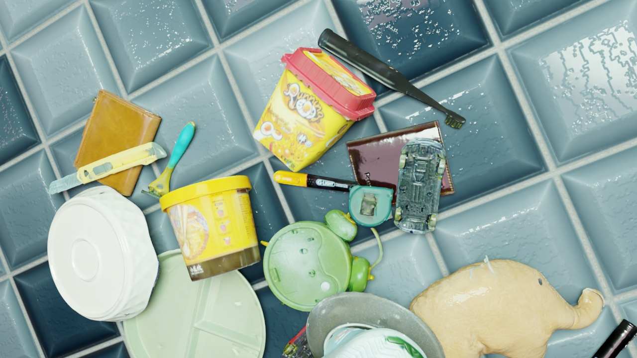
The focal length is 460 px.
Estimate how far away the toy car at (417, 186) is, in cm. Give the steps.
Edge pixels: (424, 138), (414, 233)
Physical span across the line of sight ≈ 11.7 cm
Span in pixels = √((424 − 414)² + (233 − 138)²) = 96 px
Depth = focal length × physical span / span in pixels = 460 × 11.7 / 96 = 56.1 cm
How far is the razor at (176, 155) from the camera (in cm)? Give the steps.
Edge pixels: (195, 123), (148, 195)
Physical span across the line of sight ≈ 12.4 cm
Span in pixels = √((195 − 148)² + (195 − 123)²) = 86 px
Depth = focal length × physical span / span in pixels = 460 × 12.4 / 86 = 66.3 cm
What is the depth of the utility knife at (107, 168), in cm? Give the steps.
Edge pixels: (49, 184), (163, 148)
Physical span across the line of sight ≈ 17.5 cm
Span in pixels = √((163 − 49)² + (184 − 148)²) = 120 px
Depth = focal length × physical span / span in pixels = 460 × 17.5 / 120 = 67.1 cm
